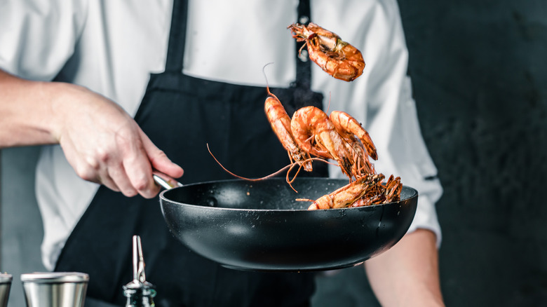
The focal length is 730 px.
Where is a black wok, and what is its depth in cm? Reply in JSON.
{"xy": [282, 224], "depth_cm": 69.2}
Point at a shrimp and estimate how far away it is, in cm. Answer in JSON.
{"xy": [285, 131], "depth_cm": 91.9}
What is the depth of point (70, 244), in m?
1.13
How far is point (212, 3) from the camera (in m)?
1.16
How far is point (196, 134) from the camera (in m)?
1.12
